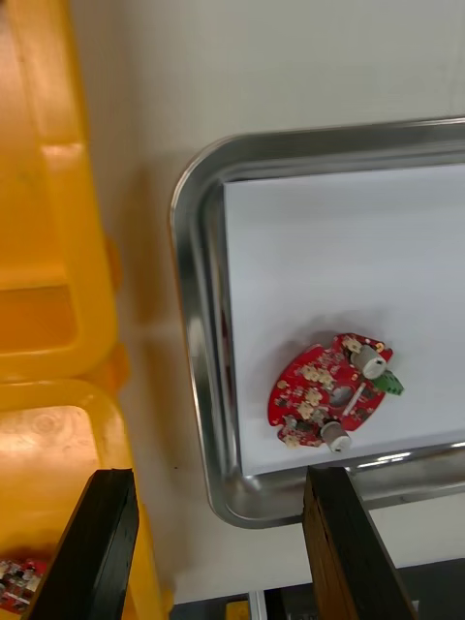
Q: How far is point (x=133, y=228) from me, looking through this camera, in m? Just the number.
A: 0.209
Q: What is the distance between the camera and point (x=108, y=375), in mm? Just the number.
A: 177
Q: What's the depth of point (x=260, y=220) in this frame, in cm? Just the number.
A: 21.2
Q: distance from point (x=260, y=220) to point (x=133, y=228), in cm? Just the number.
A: 7.0
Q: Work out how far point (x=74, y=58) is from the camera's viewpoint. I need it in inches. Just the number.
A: 4.8
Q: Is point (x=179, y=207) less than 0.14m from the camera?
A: No
